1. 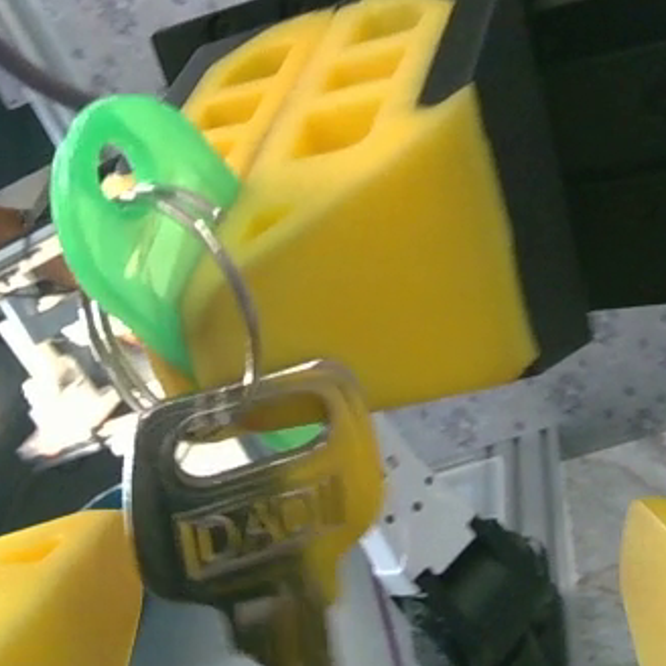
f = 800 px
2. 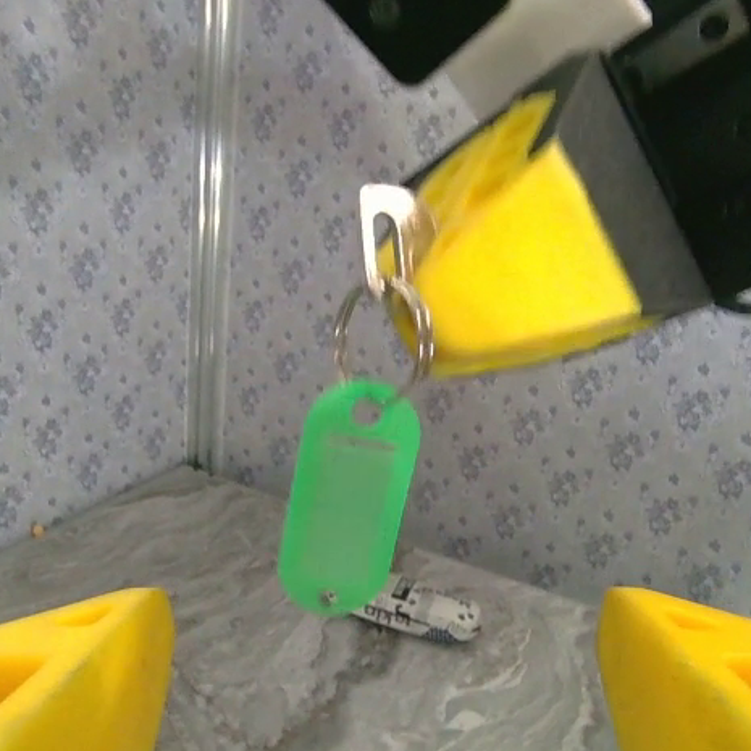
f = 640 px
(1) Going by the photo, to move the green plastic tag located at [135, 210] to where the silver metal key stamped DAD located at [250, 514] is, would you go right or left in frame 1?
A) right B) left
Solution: A
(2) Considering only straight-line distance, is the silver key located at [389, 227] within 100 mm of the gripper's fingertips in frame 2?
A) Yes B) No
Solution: A
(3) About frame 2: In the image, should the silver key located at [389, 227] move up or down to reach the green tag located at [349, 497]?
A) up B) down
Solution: B
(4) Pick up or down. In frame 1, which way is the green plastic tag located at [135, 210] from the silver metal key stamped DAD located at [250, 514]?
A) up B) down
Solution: A
